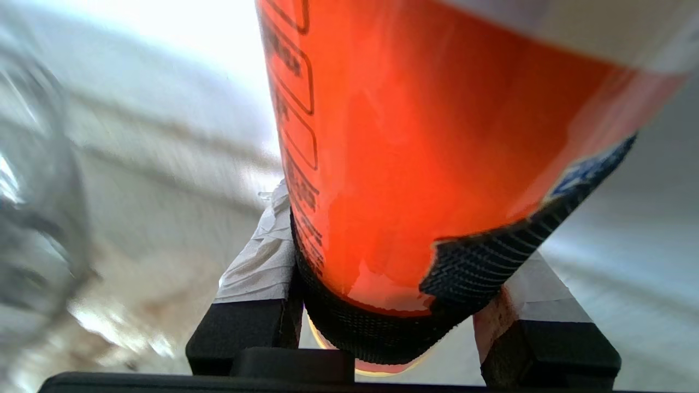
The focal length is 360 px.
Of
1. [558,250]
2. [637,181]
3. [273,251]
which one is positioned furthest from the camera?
[558,250]

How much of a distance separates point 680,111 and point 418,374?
0.169 meters

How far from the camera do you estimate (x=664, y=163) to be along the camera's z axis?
0.146m

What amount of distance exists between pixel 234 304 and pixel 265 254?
1.8cm

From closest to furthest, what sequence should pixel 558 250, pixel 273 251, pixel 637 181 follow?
pixel 273 251 → pixel 637 181 → pixel 558 250

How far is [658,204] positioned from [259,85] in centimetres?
20.3

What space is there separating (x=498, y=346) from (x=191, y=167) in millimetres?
208

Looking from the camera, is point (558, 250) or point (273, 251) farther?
point (558, 250)

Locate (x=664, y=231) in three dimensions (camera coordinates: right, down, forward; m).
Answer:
(0.153, 0.015, 0.171)

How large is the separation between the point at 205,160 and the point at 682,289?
0.283 meters

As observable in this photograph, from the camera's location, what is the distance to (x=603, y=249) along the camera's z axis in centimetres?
19.2

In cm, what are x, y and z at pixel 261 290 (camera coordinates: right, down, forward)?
(-2.2, 2.2, 8.8)

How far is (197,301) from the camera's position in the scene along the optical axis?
0.191m

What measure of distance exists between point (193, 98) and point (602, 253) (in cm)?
24.6

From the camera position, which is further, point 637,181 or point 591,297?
point 591,297

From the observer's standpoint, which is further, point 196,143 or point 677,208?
point 196,143

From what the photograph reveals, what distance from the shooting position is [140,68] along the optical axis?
201mm

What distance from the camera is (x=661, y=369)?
20.3cm

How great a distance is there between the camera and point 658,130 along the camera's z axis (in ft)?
0.451

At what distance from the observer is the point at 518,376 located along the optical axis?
0.079 metres

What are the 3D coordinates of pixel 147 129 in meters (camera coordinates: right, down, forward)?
(-0.128, -0.045, 0.223)

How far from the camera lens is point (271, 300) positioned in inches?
3.37

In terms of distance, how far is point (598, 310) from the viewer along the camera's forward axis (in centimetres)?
21.7
